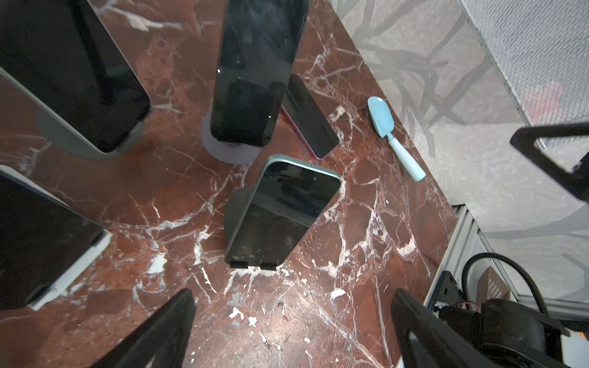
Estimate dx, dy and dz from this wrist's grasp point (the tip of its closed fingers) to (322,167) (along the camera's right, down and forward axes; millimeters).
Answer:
(24, -62, 75)

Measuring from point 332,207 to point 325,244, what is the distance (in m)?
0.061

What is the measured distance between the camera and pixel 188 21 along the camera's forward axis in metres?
0.311

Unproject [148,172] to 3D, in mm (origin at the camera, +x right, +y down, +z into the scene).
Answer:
(-166, -11, 237)

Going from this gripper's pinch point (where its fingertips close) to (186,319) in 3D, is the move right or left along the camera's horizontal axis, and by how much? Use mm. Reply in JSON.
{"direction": "left", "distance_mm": 46}

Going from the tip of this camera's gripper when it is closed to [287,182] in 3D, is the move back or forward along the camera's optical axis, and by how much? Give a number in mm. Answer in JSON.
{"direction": "forward", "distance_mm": 72}

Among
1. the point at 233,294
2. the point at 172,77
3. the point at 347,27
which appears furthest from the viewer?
the point at 347,27

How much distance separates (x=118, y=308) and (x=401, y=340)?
245 mm

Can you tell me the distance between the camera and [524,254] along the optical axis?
0.524 meters

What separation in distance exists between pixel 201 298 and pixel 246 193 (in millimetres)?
126

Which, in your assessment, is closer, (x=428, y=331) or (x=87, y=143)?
(x=428, y=331)

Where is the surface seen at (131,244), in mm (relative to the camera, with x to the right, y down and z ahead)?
(-167, 60, 214)

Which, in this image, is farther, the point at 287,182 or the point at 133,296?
the point at 133,296

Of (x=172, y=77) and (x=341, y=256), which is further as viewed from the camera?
(x=341, y=256)

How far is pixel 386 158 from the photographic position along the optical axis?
458mm

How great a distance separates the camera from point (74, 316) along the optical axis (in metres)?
0.183

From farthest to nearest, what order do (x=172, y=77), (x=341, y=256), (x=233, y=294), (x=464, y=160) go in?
(x=464, y=160) → (x=341, y=256) → (x=172, y=77) → (x=233, y=294)

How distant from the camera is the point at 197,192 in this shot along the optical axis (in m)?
0.257

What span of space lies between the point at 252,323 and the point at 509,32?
0.577m

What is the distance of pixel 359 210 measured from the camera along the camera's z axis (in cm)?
37.9

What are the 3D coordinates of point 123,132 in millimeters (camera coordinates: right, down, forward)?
(-164, -46, 199)

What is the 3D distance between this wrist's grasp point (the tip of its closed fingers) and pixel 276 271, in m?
0.195

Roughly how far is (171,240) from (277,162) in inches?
6.48

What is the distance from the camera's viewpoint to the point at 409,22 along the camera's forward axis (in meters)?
0.468

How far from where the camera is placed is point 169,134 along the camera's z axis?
25.8 cm

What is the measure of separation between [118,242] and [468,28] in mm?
662

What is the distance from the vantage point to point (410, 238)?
426 millimetres
